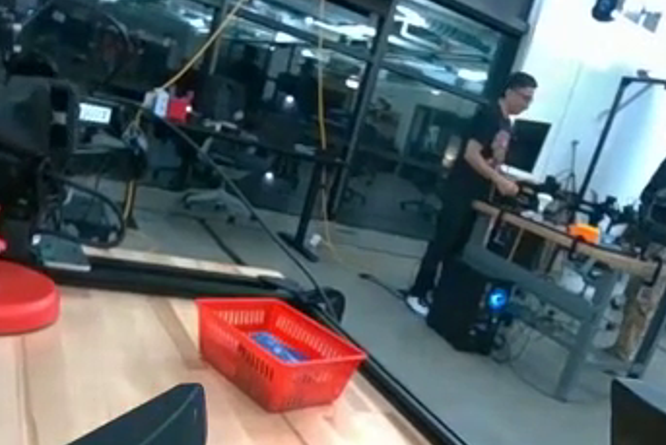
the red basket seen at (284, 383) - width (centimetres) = 17
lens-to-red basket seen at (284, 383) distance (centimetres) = 58
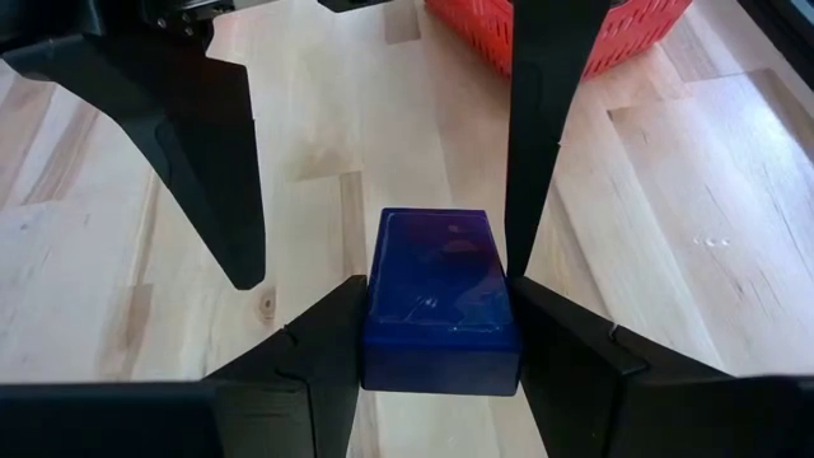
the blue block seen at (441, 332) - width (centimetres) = 3
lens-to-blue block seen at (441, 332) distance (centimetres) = 9
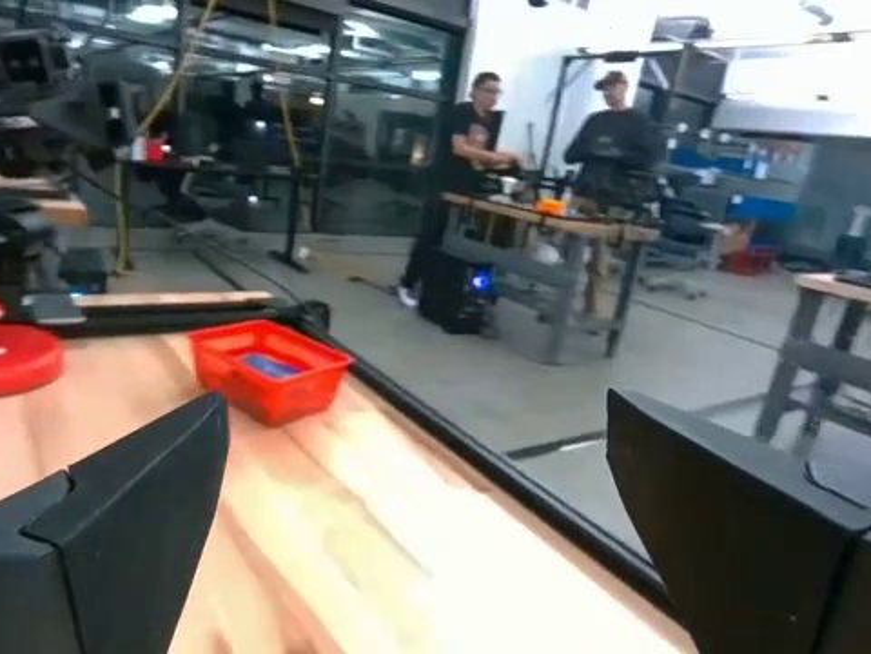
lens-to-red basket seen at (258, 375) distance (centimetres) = 58
